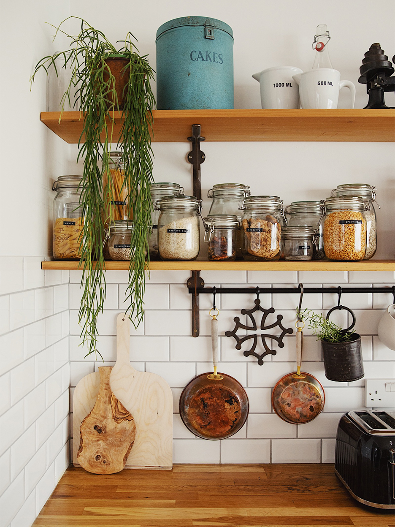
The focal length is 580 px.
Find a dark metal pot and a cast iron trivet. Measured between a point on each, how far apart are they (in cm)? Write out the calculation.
Dark metal pot: pixel (343, 356), depth: about 162.9 cm
Cast iron trivet: pixel (261, 335), depth: about 171.0 cm
Gap in the image plane: about 22.7 cm
Depth gap = 171.0 - 162.9 = 8.1 cm
Straight-line distance = sqrt(gap in the image plane^2 + depth gap^2) = sqrt(22.7^2 + 8.1^2) = 24.1 cm
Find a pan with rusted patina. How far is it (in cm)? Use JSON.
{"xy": [214, 401], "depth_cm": 168.8}
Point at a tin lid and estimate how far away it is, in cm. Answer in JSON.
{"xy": [194, 23], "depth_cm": 151.2}
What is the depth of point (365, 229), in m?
1.535
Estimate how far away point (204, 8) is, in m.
1.695
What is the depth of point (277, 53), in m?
1.701
